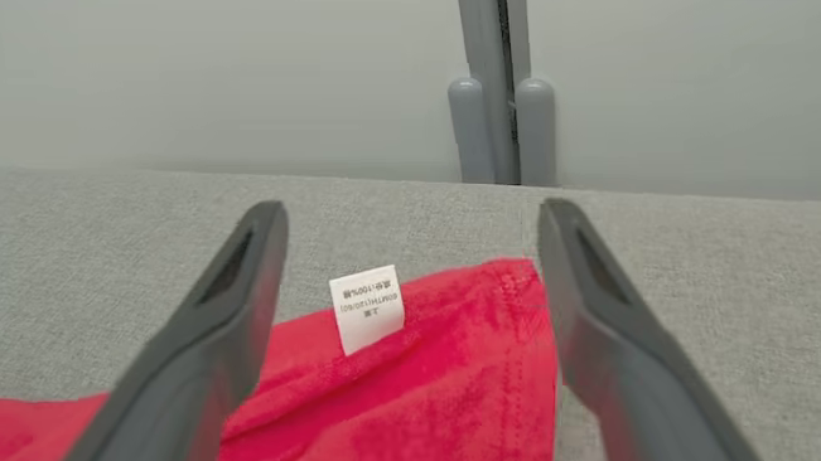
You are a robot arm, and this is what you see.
Input: Can the hand, opened 0.05 meters, get around the care tag?
Output: yes
Input: Can you tell how far the care tag is from the camera, in metres? No need to be exact.
Output: 0.24 meters
